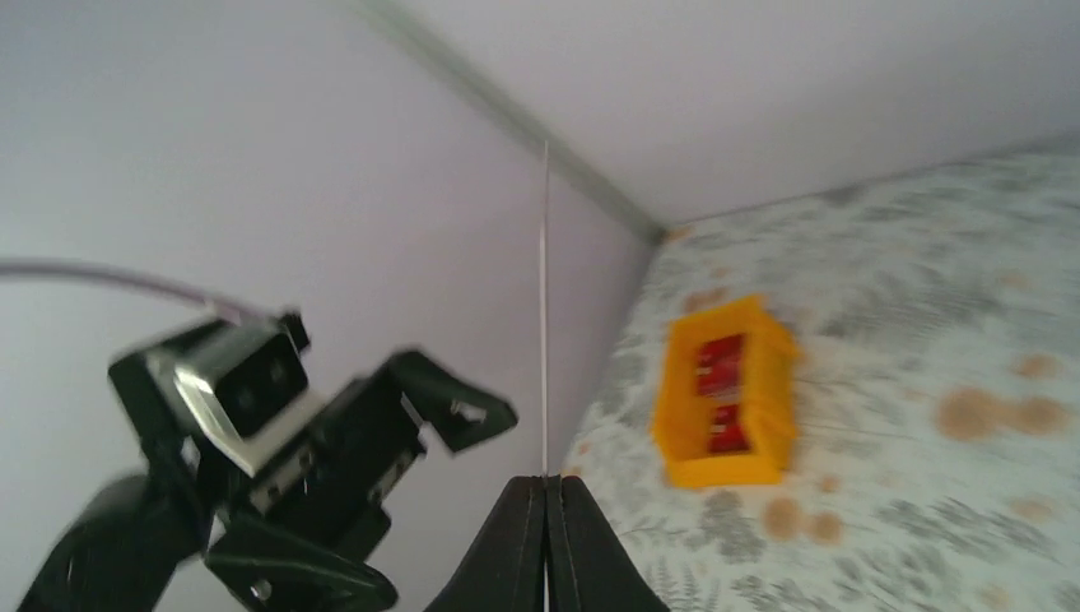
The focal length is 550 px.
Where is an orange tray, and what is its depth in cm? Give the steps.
Location: (699, 471)
Edges: (724, 485), (727, 304)
Apparent size = √((727 − 724)² + (485 − 304)²) = 181 px
True size ≈ 18.5 cm
Depth = focal length × true size ÷ apparent size = 550 × 18.5 ÷ 181 = 56.2 cm
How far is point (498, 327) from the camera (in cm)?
78.6
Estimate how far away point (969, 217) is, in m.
0.501
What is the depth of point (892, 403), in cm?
46.9
